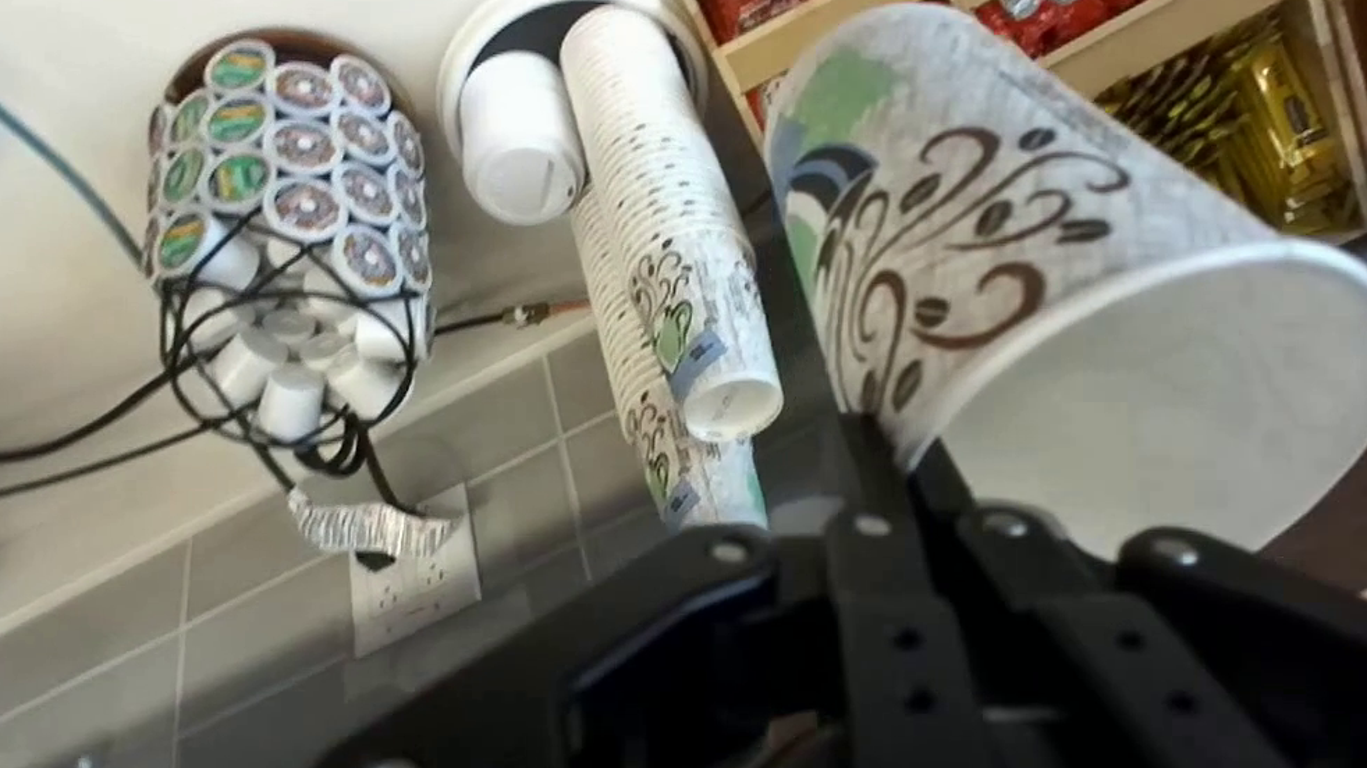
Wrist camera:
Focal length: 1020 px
How wide do my fingers need to spread to hold the white paper cup @ (x=518, y=127)?
~8.3 cm

Guess the length of the white paper cup @ (x=518, y=127).
~13.1 cm

So how far away from us is the white paper cup @ (x=518, y=127) in this picture?
~74.0 cm

